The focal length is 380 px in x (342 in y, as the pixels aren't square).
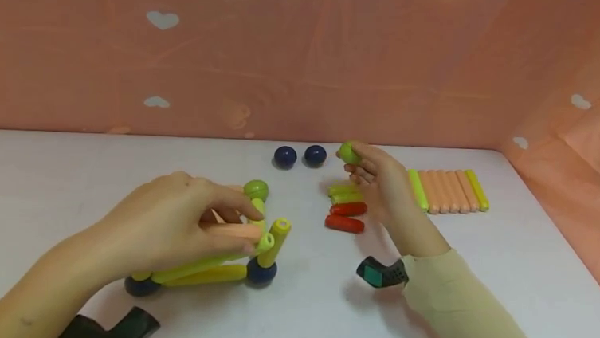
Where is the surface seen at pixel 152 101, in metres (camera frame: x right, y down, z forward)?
(-0.195, -0.100, 0.510)

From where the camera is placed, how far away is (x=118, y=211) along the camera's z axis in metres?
0.265

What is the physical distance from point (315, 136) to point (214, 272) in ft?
0.973

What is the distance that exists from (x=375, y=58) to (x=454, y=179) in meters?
0.269

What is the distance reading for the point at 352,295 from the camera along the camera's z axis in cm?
45.8

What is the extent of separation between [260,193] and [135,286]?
0.587 feet

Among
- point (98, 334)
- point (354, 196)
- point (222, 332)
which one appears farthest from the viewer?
point (354, 196)

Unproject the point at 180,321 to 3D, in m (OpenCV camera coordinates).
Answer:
(-0.119, 0.169, 0.410)

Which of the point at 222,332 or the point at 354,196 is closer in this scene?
the point at 222,332

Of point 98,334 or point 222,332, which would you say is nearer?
point 98,334

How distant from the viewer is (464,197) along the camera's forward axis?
0.580m

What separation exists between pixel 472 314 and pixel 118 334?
0.301m

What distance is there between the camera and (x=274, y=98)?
1.719ft

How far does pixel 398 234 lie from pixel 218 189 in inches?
8.91

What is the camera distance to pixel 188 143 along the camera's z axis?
576 millimetres

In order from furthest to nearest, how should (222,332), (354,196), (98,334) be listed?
(354,196), (222,332), (98,334)

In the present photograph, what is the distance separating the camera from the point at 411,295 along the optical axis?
0.393 metres

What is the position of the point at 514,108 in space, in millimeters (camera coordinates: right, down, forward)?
(368, -115, 613)

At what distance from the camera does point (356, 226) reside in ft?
1.698

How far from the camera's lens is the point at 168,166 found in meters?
0.540

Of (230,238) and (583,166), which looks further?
(583,166)

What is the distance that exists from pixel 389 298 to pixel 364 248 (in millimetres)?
75

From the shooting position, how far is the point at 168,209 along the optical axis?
265 millimetres
